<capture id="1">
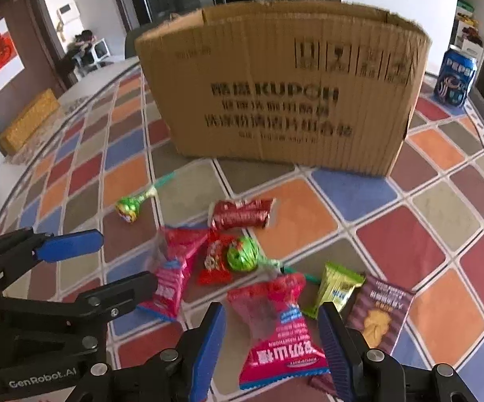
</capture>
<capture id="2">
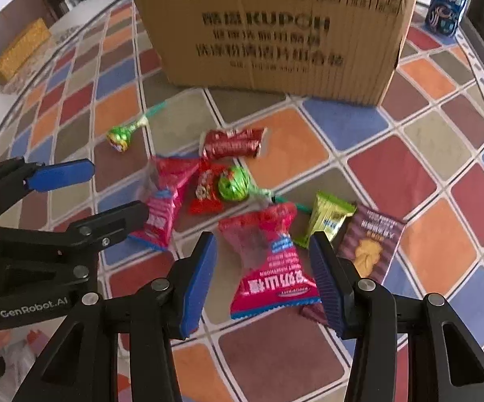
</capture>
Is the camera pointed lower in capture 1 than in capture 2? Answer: No
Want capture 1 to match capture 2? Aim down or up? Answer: Down
